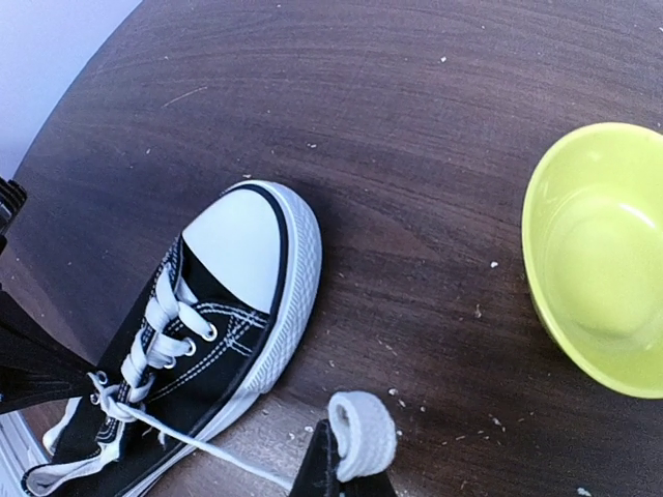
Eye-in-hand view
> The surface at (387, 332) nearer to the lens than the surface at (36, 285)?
yes
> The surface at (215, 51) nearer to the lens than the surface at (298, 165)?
no
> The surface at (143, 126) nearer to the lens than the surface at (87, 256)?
no
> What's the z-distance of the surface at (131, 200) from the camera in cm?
25.5 cm
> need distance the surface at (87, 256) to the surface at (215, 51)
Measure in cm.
23.0 cm
